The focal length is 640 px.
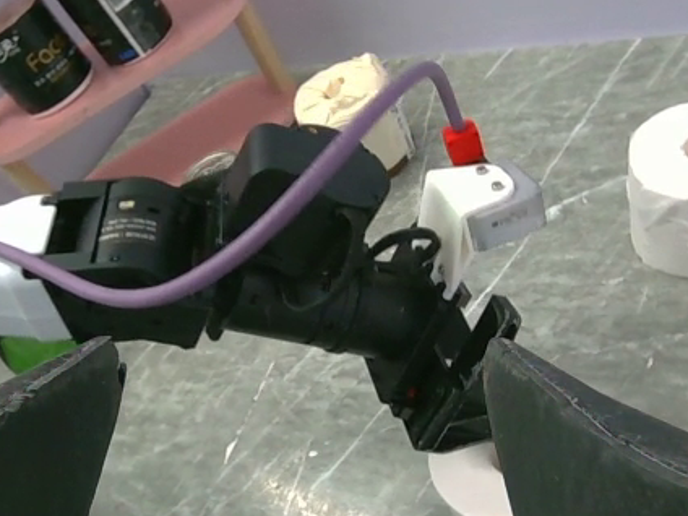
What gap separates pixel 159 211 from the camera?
309mm

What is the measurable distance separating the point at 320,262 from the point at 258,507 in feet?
1.10

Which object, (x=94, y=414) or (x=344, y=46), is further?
(x=344, y=46)

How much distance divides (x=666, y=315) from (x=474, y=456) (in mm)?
235

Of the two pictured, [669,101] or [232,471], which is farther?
[669,101]

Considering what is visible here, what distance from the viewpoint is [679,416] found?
0.48 meters

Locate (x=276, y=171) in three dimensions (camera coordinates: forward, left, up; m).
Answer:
(0.275, 0.029, 0.037)

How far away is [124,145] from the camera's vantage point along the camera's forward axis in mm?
1048

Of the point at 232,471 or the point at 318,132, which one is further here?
the point at 232,471

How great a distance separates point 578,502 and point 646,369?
46.7 cm

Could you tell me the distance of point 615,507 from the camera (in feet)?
0.27

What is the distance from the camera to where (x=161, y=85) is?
3.710 ft

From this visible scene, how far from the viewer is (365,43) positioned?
92.7 cm

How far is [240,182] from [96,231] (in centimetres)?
7.6

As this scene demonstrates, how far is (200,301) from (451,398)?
0.15m

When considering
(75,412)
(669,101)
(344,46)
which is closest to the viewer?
(75,412)

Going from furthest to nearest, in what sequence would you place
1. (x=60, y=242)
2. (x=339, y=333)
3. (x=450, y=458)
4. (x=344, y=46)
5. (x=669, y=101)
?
(x=344, y=46) → (x=669, y=101) → (x=450, y=458) → (x=339, y=333) → (x=60, y=242)

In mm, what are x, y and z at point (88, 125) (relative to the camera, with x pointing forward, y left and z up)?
(1033, 419, 217)

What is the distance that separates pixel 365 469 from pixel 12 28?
23.02 inches

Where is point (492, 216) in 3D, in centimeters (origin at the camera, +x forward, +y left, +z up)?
(31.3, -7.2, 2.0)

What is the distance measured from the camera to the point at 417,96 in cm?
83.8

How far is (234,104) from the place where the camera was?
3.084 ft

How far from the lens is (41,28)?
697 mm
